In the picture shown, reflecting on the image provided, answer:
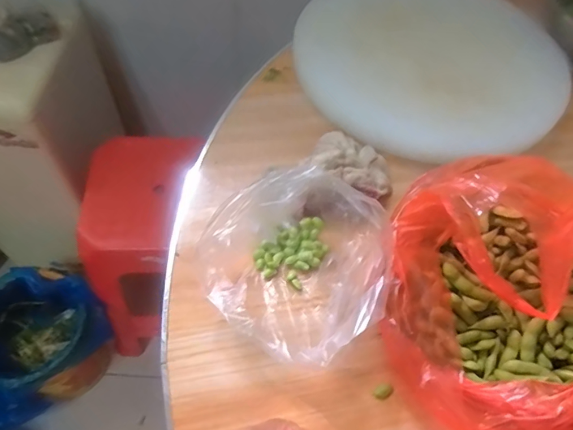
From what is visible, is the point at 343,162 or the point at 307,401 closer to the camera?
the point at 307,401

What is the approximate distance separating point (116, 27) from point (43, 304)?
0.718 metres

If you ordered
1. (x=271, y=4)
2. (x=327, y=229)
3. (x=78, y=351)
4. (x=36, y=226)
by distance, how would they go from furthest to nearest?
(x=271, y=4), (x=36, y=226), (x=78, y=351), (x=327, y=229)

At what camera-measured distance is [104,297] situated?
883 mm

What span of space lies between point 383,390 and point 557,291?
187 mm

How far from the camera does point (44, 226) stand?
1.148 meters

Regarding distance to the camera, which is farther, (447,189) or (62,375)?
(62,375)

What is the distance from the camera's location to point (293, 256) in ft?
1.644

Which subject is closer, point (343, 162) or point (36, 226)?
point (343, 162)

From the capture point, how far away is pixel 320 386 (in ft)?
1.372

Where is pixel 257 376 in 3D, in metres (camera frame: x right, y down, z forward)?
(-0.029, 0.165, 0.426)

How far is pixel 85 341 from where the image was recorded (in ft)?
2.971

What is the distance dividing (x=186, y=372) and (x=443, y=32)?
2.099ft

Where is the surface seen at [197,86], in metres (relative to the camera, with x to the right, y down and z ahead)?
(-0.292, -0.412, 1.506)

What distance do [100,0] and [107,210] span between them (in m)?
0.547

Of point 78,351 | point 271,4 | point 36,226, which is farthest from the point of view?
point 271,4

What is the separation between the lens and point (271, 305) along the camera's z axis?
46.6 centimetres

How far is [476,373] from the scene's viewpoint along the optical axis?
16.33 inches

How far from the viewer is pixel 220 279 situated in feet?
1.455

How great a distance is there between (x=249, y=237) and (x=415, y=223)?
6.77 inches

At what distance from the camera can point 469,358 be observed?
0.418m

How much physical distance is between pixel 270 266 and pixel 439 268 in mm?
183

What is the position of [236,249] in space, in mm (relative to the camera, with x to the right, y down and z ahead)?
(-51, 38, 450)
